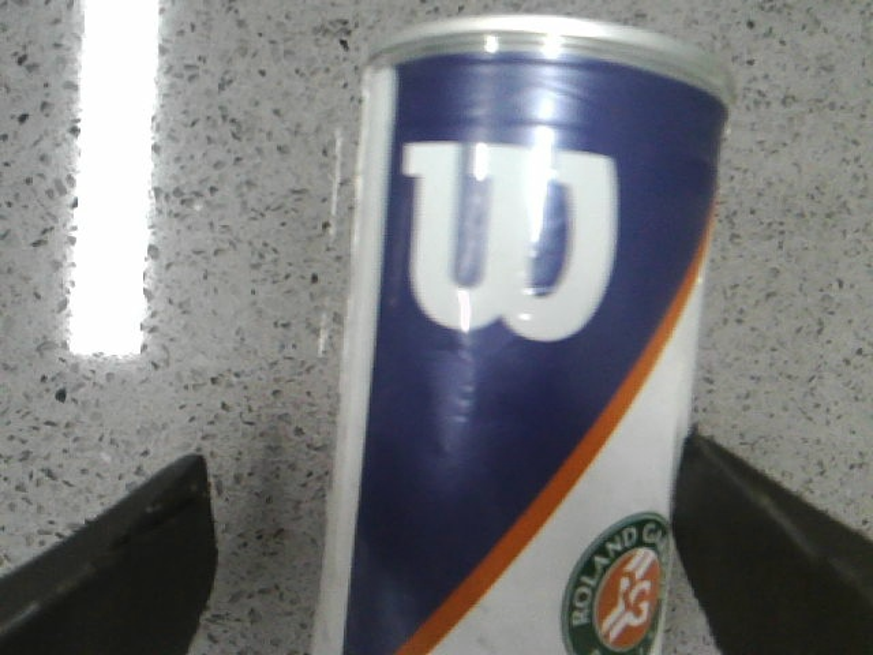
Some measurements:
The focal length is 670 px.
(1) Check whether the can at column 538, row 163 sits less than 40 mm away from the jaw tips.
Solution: no
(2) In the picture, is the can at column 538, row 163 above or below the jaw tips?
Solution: above
